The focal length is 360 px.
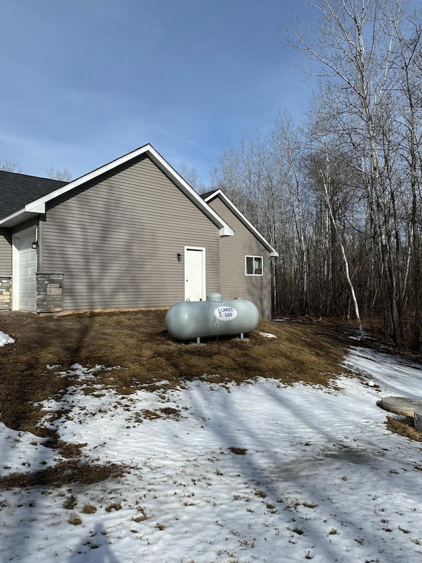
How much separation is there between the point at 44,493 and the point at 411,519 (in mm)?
3012

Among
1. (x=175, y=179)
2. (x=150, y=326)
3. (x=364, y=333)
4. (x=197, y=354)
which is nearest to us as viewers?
(x=197, y=354)

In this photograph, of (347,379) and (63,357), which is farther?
(347,379)

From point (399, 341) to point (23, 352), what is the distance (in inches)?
500

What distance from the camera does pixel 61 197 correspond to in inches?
435

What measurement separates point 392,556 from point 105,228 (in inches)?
445

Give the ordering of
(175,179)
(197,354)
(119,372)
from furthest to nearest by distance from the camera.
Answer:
1. (175,179)
2. (197,354)
3. (119,372)

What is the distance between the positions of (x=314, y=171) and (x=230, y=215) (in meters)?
6.37

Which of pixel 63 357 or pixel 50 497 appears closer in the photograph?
pixel 50 497

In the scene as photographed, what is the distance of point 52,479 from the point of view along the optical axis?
10.6ft

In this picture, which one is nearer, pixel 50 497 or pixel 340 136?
pixel 50 497

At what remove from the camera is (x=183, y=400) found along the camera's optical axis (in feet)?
18.3

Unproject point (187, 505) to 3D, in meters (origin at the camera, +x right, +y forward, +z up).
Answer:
(-0.19, 2.97, -1.83)

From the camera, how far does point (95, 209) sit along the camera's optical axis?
38.9ft

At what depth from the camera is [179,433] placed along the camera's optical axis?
14.7ft

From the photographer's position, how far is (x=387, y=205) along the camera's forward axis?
54.7 feet

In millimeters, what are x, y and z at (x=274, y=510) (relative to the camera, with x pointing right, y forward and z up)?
(523, 2978, -1875)

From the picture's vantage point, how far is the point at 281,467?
3857mm

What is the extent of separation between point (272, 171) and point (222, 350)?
2332 centimetres

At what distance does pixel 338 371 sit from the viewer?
8.83 m

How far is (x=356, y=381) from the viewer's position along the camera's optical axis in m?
8.29

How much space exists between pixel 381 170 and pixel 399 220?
347cm

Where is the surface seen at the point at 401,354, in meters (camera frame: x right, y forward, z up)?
(6.78, 12.89, -2.59)
